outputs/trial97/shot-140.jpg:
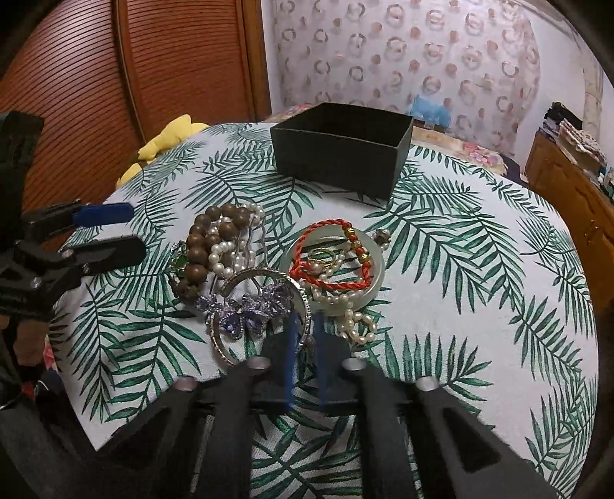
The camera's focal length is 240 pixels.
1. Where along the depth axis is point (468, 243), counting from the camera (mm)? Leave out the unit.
173
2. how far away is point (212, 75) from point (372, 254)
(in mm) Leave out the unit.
1253
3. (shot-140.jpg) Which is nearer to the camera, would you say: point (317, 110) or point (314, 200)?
point (314, 200)
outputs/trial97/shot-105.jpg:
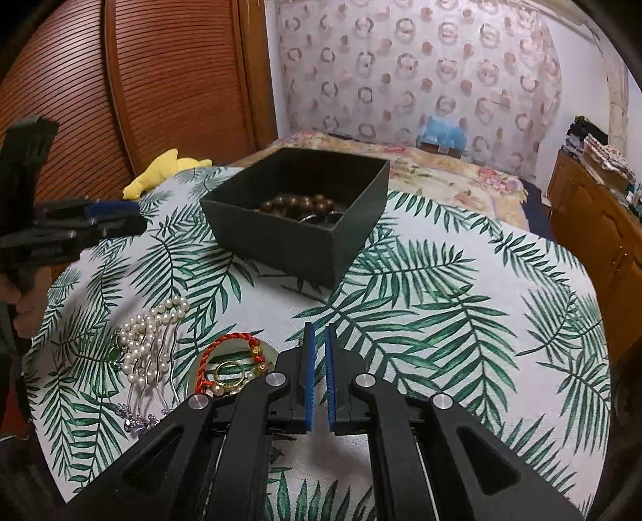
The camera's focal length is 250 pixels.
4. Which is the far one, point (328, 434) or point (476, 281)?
point (476, 281)
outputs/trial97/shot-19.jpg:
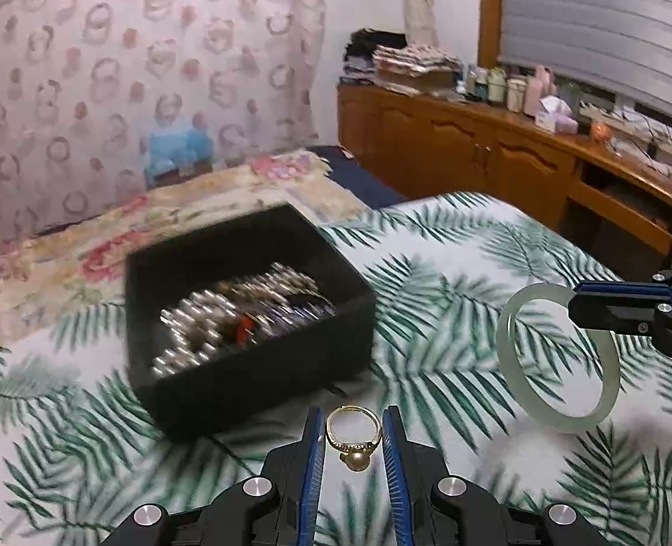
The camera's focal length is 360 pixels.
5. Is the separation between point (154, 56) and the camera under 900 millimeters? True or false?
false
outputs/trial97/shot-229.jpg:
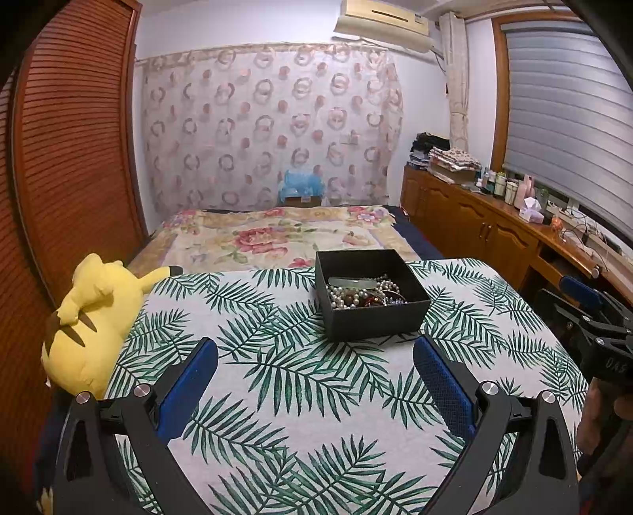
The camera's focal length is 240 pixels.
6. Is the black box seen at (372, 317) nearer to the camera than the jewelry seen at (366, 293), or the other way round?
black box
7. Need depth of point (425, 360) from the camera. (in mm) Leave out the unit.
97
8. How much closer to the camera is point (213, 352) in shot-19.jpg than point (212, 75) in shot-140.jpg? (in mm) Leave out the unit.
646
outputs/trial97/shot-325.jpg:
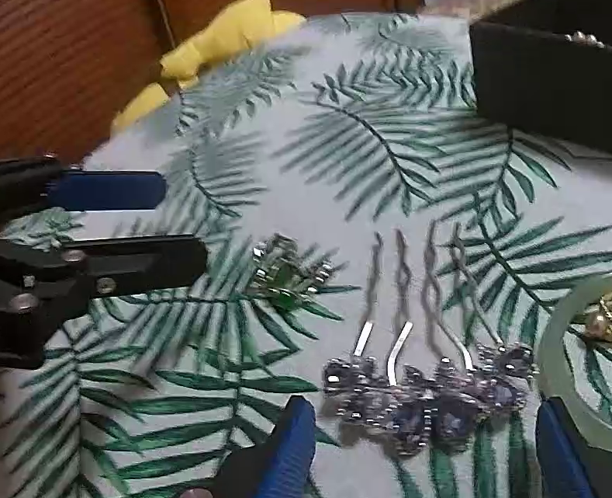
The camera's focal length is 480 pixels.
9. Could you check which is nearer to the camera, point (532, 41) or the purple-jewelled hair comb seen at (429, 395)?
purple-jewelled hair comb seen at (429, 395)
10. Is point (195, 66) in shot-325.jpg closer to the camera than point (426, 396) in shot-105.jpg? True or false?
false
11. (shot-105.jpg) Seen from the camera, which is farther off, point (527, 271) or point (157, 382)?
point (527, 271)
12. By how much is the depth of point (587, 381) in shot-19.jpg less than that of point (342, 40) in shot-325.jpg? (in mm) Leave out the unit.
213
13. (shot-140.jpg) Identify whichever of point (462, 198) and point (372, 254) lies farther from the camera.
point (462, 198)
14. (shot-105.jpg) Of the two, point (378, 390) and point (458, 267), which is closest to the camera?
point (378, 390)
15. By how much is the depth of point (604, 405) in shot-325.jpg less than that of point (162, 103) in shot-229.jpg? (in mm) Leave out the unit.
1285
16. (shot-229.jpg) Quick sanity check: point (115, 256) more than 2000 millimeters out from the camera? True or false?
false
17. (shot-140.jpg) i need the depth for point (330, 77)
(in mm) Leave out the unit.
1636
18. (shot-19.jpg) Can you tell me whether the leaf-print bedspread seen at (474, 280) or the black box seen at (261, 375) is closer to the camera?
black box
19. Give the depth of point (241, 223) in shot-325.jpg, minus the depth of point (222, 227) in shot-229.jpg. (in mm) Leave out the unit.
-1027
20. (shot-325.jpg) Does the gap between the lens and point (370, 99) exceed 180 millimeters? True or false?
true
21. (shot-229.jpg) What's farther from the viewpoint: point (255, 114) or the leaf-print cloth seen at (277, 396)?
point (255, 114)
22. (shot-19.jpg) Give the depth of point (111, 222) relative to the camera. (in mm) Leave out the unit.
1093
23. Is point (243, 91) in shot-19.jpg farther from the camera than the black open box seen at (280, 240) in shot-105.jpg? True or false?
true
